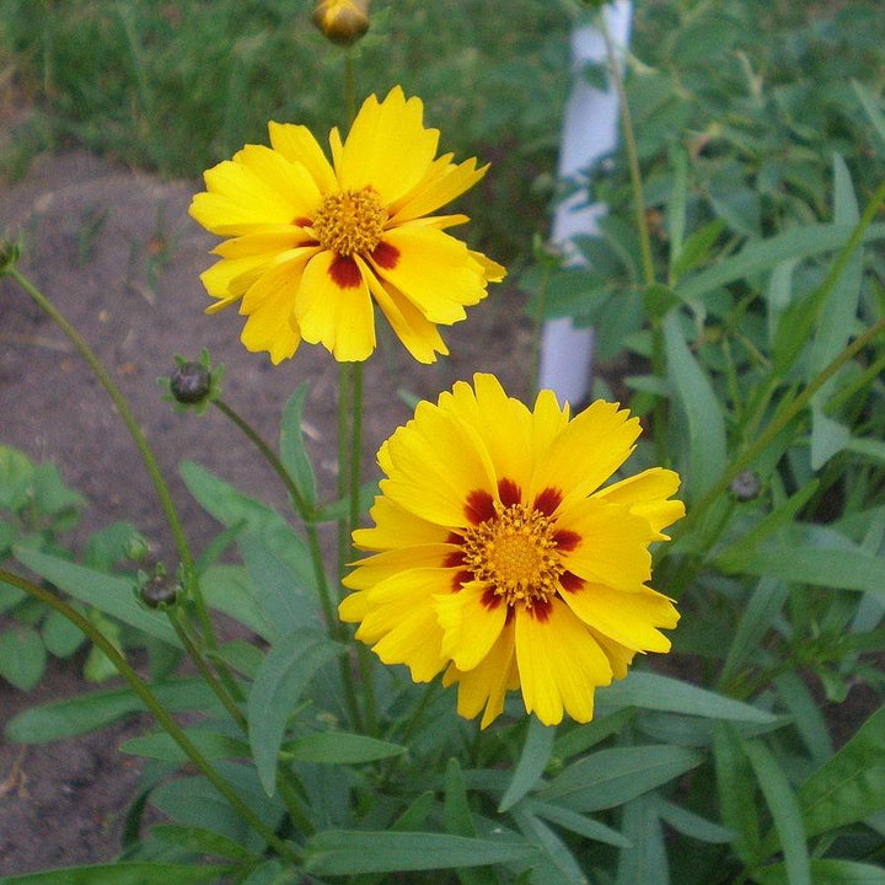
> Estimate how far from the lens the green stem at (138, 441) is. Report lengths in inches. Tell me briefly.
The distance from the camera to the green stem at (138, 441) is 10.5 in.
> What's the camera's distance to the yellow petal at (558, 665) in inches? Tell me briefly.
From where the picture was taken, the yellow petal at (558, 665) is about 9.8 in away.
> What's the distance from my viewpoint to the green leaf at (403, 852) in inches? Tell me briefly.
Looking through the camera, the green leaf at (403, 852) is about 10.5 in away.
